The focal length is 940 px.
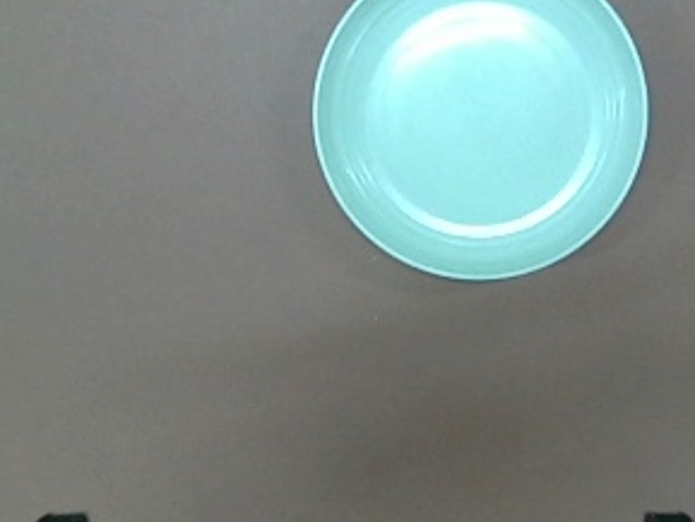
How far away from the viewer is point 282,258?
591 millimetres

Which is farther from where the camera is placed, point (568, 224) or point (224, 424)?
point (224, 424)

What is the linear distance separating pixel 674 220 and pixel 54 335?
397mm

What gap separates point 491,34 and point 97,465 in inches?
14.60

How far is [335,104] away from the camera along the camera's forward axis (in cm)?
55.3

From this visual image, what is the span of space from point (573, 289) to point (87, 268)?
30.5 centimetres

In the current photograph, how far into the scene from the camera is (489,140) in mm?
559

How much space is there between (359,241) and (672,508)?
26.3cm

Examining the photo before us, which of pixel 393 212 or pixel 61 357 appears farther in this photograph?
pixel 61 357

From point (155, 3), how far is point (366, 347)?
25.0 cm

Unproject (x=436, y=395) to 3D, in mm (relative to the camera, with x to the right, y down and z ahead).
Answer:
(57, 84, 596)

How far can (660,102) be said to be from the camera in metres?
0.55

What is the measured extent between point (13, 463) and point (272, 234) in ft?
0.74

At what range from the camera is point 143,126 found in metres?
0.58

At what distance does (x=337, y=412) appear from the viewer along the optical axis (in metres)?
0.60

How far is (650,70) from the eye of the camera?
54.7cm

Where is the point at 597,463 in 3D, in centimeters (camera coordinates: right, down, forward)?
(16.0, 12.8, 59.4)

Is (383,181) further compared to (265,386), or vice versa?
(265,386)

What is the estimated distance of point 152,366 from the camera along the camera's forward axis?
611 millimetres

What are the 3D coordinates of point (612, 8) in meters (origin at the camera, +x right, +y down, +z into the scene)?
(0.152, -0.145, 0.515)

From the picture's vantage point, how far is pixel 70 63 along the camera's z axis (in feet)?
1.91
